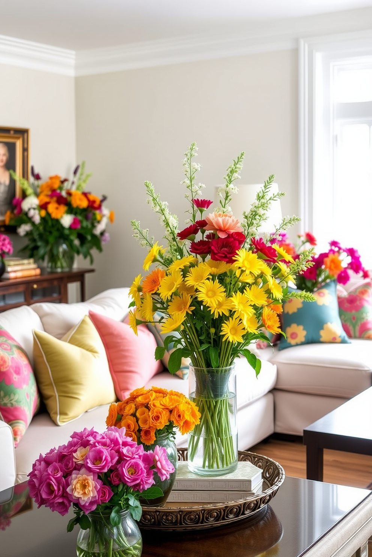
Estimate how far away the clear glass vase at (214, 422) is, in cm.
161.9
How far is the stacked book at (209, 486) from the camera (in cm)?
161.9
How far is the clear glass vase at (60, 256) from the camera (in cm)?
531.6
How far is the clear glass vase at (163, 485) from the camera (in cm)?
153.4
